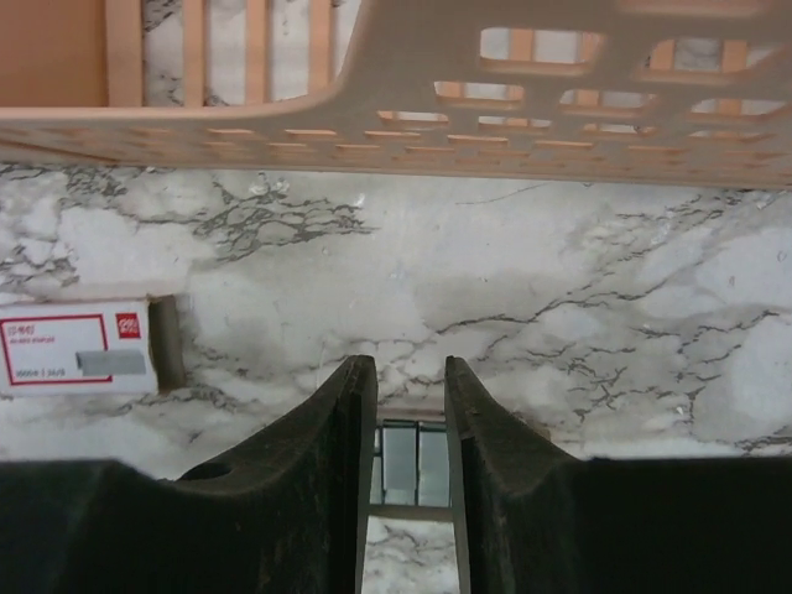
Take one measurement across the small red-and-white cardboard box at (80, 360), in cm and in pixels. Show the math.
Actual size ≈ 3.5 cm
Edge pixels: (80, 302), (81, 392)
Apparent size = √((81 - 80)² + (392 - 302)²) = 90 px
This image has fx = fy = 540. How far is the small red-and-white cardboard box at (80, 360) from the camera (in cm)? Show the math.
Distance = focal length × actual size / apparent size = 540 × 3.5 / 90 = 21.0 cm
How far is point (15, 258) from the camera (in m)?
0.217
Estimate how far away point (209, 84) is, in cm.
19.9
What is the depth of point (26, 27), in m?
0.164
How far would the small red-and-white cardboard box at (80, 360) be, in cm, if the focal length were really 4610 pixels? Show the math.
Distance = focal length × actual size / apparent size = 4610 × 3.5 / 90 = 179.3 cm
